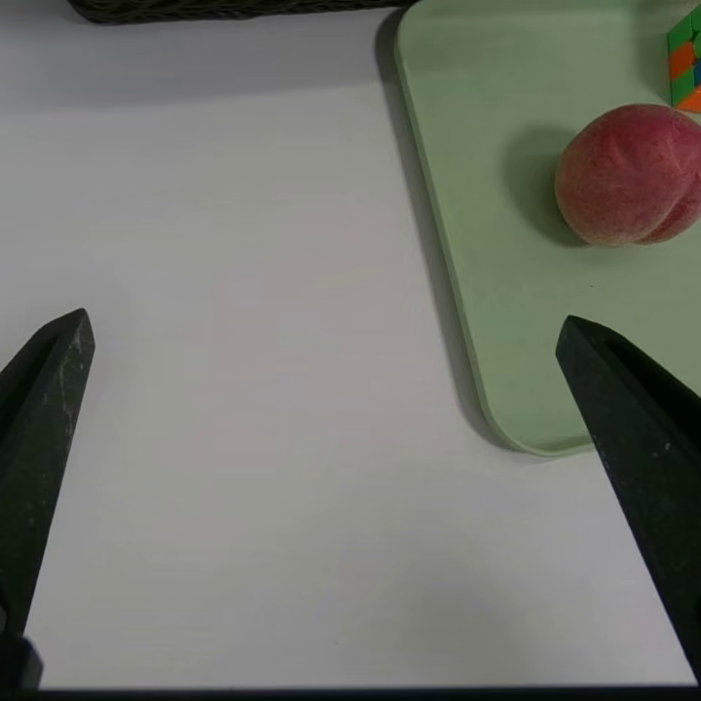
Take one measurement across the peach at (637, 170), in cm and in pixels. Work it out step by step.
True size: about 6.7 cm
Edges: (637, 104), (637, 241)
Size in the image = 241 - 104 = 137 px
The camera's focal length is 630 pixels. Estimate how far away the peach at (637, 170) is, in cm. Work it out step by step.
Depth = focal length * true size / size in the image = 630 * 6.7 / 137 = 30.8 cm
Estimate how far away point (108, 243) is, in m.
0.311
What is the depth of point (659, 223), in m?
0.315
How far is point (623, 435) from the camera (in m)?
0.101
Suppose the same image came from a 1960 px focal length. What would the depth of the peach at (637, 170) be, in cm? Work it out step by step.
Depth = focal length * true size / size in the image = 1960 * 6.7 / 137 = 95.9 cm
